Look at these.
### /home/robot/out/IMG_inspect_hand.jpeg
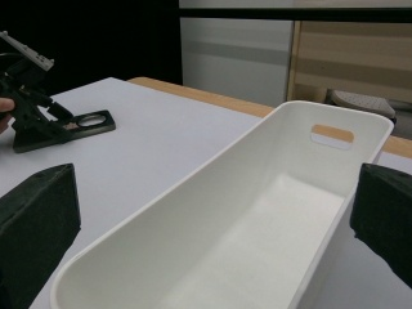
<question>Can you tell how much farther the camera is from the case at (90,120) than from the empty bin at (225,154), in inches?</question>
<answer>11.2</answer>
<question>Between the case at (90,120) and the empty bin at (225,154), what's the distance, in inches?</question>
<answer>14.6</answer>
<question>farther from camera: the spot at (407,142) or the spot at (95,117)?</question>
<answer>spot at (95,117)</answer>
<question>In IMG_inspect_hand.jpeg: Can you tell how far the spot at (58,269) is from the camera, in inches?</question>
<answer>9.2</answer>
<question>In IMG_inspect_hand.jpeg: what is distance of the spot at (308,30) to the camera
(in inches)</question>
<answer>55.3</answer>
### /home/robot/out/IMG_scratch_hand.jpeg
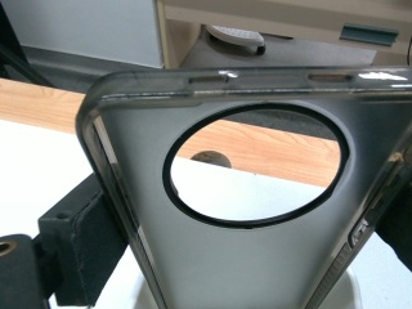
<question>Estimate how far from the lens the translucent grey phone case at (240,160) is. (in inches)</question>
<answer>12.5</answer>
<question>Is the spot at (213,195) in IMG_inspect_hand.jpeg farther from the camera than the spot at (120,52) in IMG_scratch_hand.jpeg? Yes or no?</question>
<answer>No.</answer>
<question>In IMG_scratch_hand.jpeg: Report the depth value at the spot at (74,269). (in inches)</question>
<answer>2.7</answer>
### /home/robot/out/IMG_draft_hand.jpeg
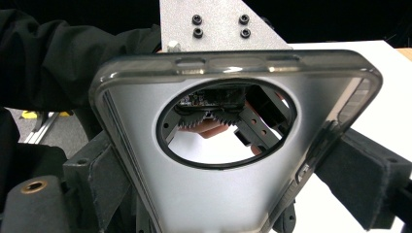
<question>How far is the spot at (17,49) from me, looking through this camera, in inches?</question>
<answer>10.1</answer>
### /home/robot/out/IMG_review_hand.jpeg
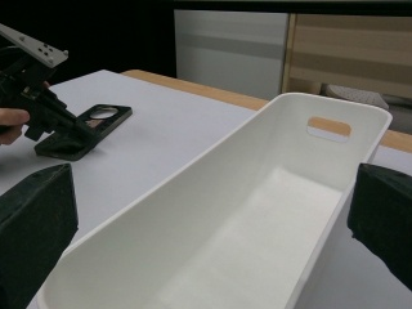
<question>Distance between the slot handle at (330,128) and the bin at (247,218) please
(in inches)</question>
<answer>9.8</answer>
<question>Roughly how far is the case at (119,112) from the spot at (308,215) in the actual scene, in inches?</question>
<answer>13.5</answer>
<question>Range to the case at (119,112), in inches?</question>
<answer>18.6</answer>
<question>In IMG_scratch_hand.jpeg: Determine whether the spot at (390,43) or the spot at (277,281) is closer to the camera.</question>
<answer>spot at (277,281)</answer>
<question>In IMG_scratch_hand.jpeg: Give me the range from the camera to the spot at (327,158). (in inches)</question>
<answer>12.6</answer>
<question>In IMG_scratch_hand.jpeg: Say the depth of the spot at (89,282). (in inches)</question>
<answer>2.8</answer>
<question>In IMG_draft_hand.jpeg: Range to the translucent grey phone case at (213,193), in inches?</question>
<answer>3.6</answer>
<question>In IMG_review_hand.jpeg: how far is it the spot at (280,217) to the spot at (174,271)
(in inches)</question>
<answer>4.6</answer>
